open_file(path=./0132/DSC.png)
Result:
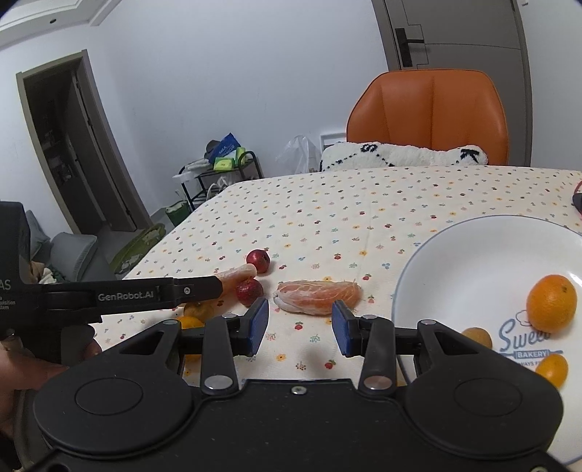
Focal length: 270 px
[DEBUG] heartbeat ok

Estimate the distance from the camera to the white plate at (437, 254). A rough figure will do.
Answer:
approximately 7 inches
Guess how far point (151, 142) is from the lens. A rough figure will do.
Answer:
approximately 84 inches
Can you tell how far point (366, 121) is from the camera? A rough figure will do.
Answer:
approximately 28 inches
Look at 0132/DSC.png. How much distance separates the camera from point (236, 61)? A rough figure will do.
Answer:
approximately 58 inches
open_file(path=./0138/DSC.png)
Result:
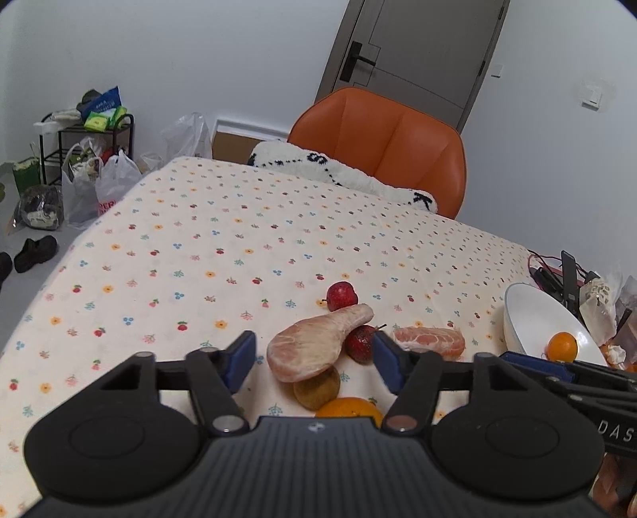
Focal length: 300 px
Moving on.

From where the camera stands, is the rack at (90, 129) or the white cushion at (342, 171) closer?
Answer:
the white cushion
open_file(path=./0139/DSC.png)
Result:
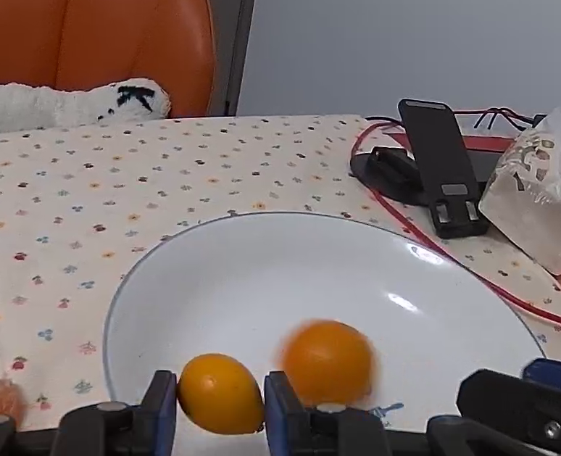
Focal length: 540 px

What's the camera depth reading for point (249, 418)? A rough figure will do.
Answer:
approximately 6 inches
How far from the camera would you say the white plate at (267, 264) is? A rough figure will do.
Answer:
approximately 11 inches
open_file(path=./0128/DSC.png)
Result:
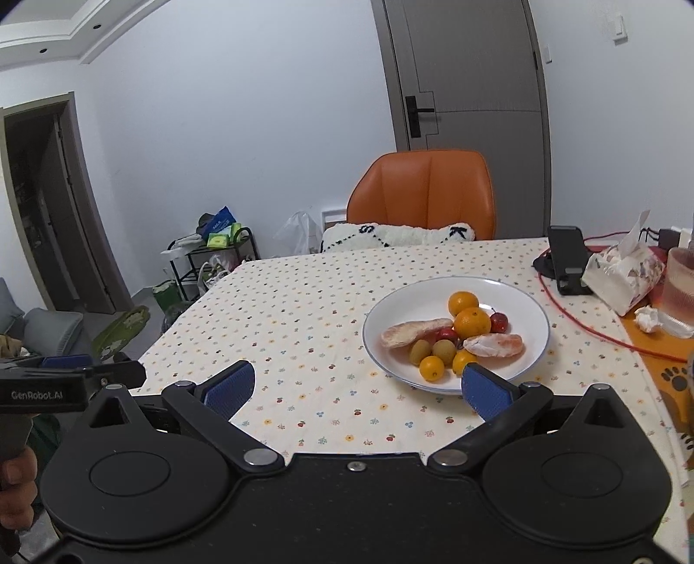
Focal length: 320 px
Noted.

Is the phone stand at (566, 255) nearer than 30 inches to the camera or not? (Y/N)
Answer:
Y
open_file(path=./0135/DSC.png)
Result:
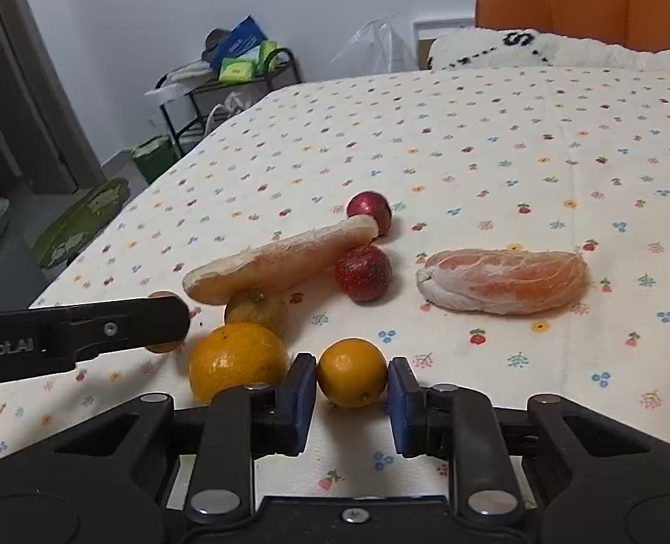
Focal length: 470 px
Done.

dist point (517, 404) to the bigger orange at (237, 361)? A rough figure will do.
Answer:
approximately 4 inches
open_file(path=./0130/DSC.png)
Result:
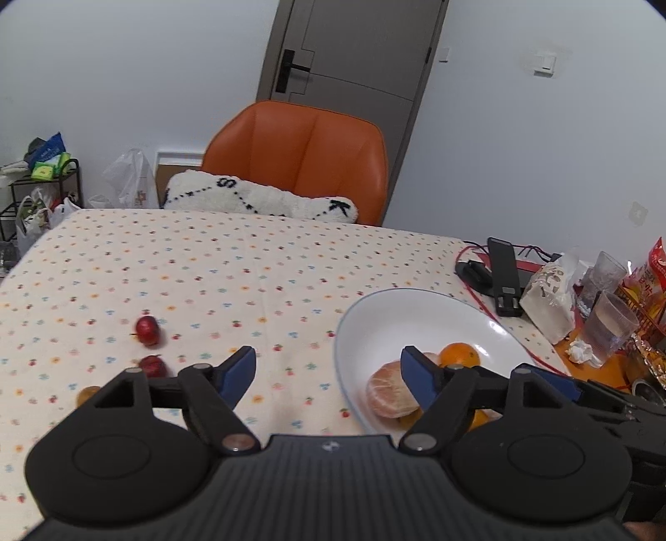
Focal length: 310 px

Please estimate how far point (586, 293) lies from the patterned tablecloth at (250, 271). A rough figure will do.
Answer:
approximately 25 inches
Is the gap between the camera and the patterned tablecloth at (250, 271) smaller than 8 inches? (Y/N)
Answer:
N
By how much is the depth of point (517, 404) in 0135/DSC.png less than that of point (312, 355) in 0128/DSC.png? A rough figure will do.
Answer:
9 inches
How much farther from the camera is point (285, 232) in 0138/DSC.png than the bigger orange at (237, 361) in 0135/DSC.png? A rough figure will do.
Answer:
5 inches
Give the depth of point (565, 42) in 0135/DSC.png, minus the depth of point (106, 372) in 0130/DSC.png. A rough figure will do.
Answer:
15 inches
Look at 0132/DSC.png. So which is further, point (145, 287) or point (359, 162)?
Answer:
point (359, 162)
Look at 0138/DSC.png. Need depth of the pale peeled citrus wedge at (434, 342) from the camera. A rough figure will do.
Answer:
approximately 8 inches
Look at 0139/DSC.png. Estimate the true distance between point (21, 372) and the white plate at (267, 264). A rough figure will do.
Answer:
approximately 5 inches
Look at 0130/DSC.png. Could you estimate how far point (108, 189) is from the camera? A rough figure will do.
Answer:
approximately 54 inches
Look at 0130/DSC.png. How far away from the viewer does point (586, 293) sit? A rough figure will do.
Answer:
approximately 19 inches
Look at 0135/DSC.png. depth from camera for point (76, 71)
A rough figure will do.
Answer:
approximately 86 inches
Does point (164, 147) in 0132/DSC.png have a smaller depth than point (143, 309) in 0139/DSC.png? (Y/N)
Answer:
N
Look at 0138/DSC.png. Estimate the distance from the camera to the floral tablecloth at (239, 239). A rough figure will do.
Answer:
approximately 10 inches
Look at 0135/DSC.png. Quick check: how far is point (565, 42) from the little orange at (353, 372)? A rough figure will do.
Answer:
approximately 25 inches
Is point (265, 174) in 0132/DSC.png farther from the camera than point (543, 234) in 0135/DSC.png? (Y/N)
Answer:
Y
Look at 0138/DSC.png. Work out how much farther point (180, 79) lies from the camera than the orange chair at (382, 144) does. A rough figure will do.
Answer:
approximately 19 inches
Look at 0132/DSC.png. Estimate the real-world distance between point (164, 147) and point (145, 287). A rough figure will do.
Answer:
approximately 96 inches
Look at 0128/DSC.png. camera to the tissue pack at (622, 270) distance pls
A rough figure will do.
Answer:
approximately 12 inches
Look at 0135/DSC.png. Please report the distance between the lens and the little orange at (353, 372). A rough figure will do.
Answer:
approximately 5 inches
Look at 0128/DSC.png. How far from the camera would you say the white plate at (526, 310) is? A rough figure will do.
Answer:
approximately 13 inches
